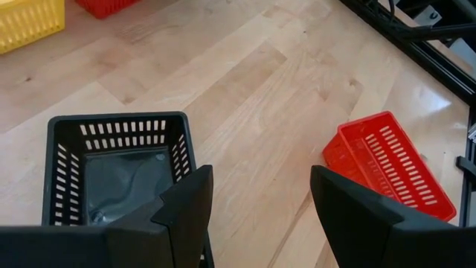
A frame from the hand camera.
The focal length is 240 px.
Q1. Does a forward move of 20 cm leave the gripper's fingertips short of the red basket @ <100, 10>? Reply YES or NO.
A1. YES

Q2. The location of the red basket @ <100, 10>: how do I move the yellow basket @ <32, 18> there, using the camera's left/right, up/down and forward/back? [cm]
A2. 3.3 cm to the right, then 4.0 cm up, then 6.1 cm forward

